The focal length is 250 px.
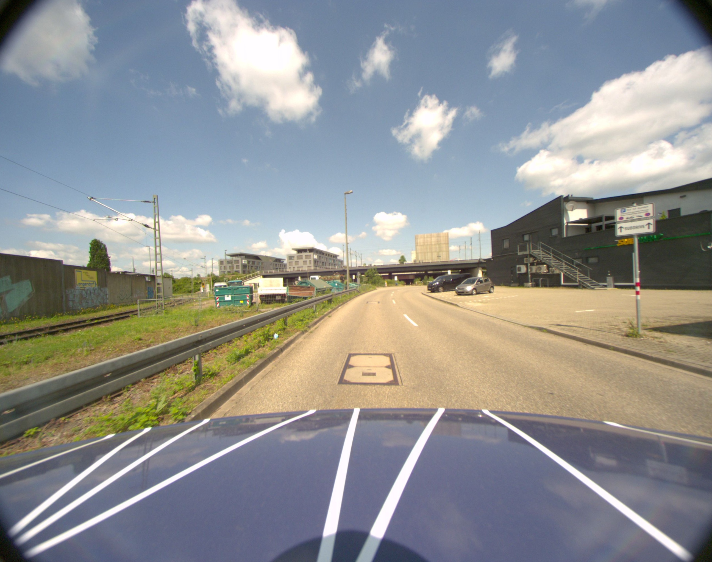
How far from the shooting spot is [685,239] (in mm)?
16032

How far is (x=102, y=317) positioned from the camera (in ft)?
61.3

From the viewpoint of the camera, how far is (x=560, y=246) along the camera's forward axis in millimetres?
24046

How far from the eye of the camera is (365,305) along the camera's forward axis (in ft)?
61.1

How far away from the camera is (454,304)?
55.2 feet

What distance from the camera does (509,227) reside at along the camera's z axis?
29.6m

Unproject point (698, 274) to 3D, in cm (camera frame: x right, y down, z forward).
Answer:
(2131, -58, 1563)

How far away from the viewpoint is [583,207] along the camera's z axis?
24.2m

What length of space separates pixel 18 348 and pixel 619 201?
3760 cm

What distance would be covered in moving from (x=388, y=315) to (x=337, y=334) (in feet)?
16.3

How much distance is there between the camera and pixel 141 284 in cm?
3193

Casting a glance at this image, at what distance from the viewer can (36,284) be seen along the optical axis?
15.7m

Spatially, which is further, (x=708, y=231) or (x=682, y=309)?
(x=708, y=231)

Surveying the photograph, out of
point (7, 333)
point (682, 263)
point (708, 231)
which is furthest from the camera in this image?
point (682, 263)

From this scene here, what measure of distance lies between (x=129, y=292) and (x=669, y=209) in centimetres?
5047

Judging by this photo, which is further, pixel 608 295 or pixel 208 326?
pixel 608 295

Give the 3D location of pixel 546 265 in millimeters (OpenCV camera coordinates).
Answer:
(18109, -1772, 23942)

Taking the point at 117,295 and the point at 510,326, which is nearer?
the point at 510,326

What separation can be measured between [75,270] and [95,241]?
2616 inches

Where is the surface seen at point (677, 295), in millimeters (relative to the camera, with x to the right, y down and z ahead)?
(19879, 730, 15514)

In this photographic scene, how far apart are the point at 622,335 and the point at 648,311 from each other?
234 inches

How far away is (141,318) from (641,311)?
25.3 m

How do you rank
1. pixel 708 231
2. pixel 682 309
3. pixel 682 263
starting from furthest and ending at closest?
pixel 682 263 → pixel 708 231 → pixel 682 309
